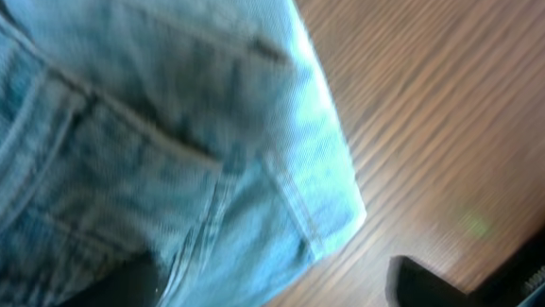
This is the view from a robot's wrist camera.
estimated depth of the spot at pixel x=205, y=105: 5.0 inches
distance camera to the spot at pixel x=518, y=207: 8.7 inches
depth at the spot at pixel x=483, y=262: 9.2 inches
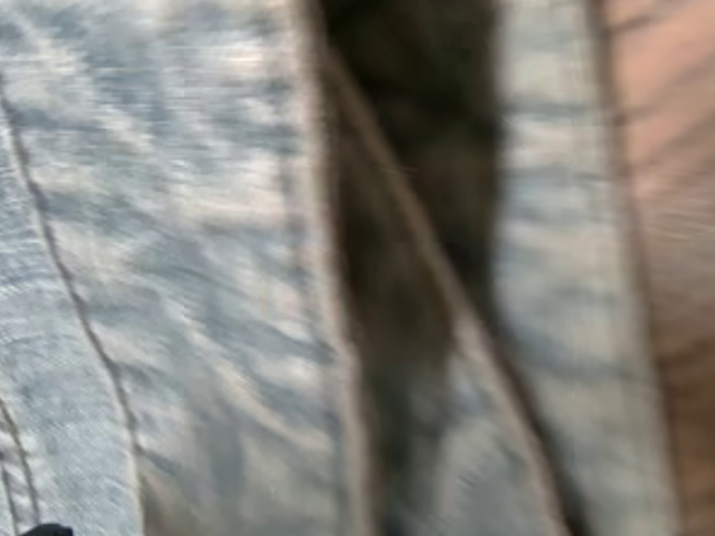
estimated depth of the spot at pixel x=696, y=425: 4.3 inches
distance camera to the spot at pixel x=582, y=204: 4.4 inches
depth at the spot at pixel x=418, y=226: 4.8 inches
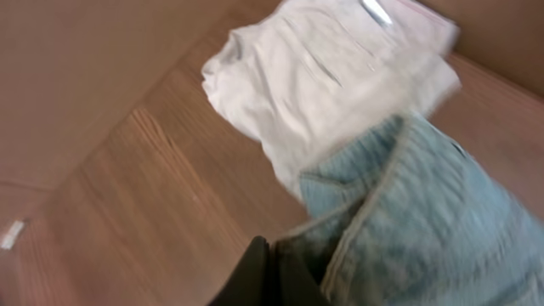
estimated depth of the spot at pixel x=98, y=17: 15.3 inches
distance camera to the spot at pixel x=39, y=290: 18.7 inches
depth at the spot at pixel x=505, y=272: 10.0 inches
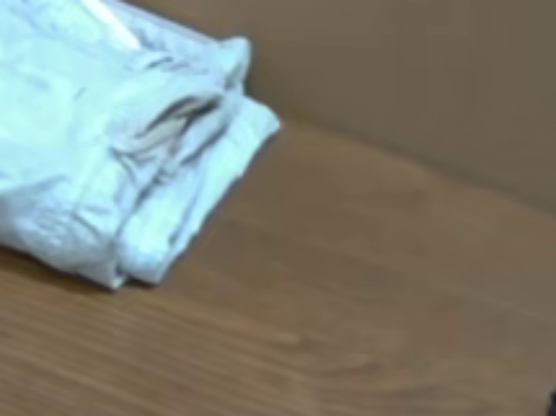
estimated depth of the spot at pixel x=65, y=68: 20.1 inches
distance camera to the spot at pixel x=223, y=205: 20.0 inches
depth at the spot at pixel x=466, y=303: 18.4 inches
